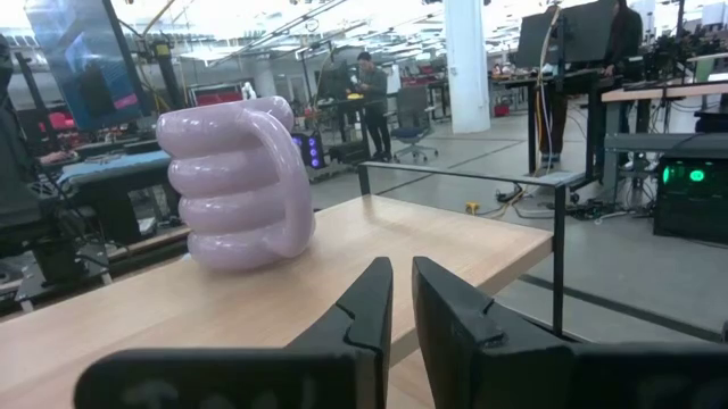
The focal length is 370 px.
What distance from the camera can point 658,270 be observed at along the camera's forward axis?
1.759 meters

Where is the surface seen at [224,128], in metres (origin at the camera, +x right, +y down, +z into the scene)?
(-0.081, -0.044, 0.211)

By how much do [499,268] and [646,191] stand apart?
2.999 meters

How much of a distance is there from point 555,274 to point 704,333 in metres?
1.639

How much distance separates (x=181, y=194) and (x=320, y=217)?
0.132m

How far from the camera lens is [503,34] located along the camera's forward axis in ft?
15.020

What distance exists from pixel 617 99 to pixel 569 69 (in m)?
0.473

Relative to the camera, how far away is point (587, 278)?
5.867 ft

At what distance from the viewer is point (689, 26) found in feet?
8.695

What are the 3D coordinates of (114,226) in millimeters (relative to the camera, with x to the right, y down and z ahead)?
(-652, 54, 948)

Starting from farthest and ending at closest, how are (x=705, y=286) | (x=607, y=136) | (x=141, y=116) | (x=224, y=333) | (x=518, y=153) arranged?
(x=518, y=153)
(x=607, y=136)
(x=705, y=286)
(x=141, y=116)
(x=224, y=333)

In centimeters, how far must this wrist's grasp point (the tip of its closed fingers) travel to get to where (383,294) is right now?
3.2

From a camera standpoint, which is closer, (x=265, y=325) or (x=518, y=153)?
(x=265, y=325)

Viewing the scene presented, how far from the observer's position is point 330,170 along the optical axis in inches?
142.38

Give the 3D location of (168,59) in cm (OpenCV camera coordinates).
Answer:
(-73.8, -55.0, 137.1)

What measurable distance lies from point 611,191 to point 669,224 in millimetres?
541

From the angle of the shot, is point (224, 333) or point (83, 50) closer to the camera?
point (224, 333)

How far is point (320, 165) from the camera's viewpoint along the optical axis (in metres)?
3.579

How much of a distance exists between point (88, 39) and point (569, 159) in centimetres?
339.1

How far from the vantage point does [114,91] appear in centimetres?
90.5

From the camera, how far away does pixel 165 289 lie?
0.787 ft

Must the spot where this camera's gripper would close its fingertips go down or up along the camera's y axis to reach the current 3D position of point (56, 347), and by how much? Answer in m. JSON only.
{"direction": "down", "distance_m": 0.056}

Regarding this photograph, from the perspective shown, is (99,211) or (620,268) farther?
(620,268)

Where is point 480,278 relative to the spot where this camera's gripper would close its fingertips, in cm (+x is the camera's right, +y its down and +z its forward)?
(5.0, 2.0, 8.5)

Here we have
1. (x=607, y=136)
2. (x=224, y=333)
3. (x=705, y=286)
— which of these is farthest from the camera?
(x=607, y=136)

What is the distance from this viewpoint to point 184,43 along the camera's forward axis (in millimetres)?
3824

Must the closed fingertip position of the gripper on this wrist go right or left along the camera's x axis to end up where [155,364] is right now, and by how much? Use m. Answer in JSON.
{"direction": "left", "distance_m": 0.031}
